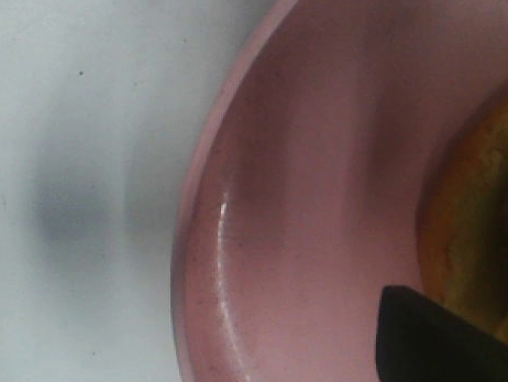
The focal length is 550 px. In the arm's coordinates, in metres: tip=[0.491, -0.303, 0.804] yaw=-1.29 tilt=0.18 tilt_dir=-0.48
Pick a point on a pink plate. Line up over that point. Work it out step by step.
Pink plate: at (306, 222)
Where the gripper would land: (156, 272)
Gap right in the image ≈ 0.041 m
Gap up in the image ≈ 0.014 m
Image right, in the arm's axes = (cos(yaw), sin(yaw)) = (cos(-1.29), sin(-1.29)) = (0.277, -0.961)
Image up, in the arm's axes = (-sin(yaw), cos(yaw)) = (0.961, 0.277)
Move = gap right × image right + gap up × image up = 0.041 × (0.277, -0.961) + 0.014 × (0.961, 0.277) = (0.025, -0.036) m
Target = tip + move = (0.491, -0.303) + (0.025, -0.036) = (0.516, -0.339) m
Distance to move = √(0.025² + (-0.036)²) = 0.044 m
Lined up before moving (within 0.02 m)? 0.044 ≥ 0.02, so no
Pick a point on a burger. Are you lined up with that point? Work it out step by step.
Burger: at (482, 222)
Where the gripper would land: (156, 272)
Gap right in the image ≈ 0.085 m
Gap up in the image ≈ 0.017 m
Image right, in the arm's axes = (cos(yaw), sin(yaw)) = (cos(-1.29), sin(-1.29)) = (0.277, -0.961)
Image up, in the arm's axes = (-sin(yaw), cos(yaw)) = (0.961, 0.277)
Move = gap right × image right + gap up × image up = 0.085 × (0.277, -0.961) + 0.017 × (0.961, 0.277) = (0.040, -0.077) m
Target = tip + move = (0.491, -0.303) + (0.040, -0.077) = (0.531, -0.380) m
Distance to move = √(0.040² + (-0.077)²) = 0.087 m
Lined up (within 0.02 m)? 0.087 ≥ 0.02, so no
